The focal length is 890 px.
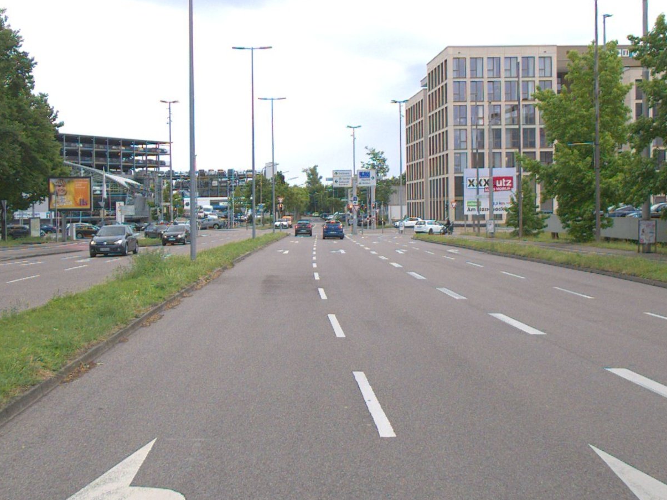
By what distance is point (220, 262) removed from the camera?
1104 inches

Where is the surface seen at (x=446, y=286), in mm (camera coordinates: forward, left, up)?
(21448, -2687, -820)

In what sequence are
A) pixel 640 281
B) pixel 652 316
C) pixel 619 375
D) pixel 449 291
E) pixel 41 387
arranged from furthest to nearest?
pixel 640 281 → pixel 449 291 → pixel 652 316 → pixel 619 375 → pixel 41 387

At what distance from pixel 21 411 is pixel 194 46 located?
74.5 feet

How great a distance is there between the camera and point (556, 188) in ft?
165

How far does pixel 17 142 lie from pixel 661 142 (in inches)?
1940

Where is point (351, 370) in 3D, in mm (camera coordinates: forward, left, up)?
(9193, -183, -1172)

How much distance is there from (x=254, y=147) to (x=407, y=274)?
3421 cm

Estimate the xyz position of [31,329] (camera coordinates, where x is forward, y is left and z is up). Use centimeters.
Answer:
(1049, 358, -90)

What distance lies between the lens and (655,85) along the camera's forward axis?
31.4 m

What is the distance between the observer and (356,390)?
8.19m

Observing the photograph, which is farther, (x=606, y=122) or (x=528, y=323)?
(x=606, y=122)

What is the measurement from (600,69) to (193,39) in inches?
1072

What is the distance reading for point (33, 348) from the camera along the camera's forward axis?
817 centimetres

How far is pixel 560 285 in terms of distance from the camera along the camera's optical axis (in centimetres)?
2195

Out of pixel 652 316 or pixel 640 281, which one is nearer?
pixel 652 316

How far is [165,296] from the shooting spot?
16.2 m

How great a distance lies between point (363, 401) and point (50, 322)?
523 cm

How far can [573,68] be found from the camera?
161 ft

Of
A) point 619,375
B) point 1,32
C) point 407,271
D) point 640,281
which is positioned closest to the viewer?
point 619,375

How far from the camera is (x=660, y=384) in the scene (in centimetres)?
877

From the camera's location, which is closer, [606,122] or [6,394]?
[6,394]

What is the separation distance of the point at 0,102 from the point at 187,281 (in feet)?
162
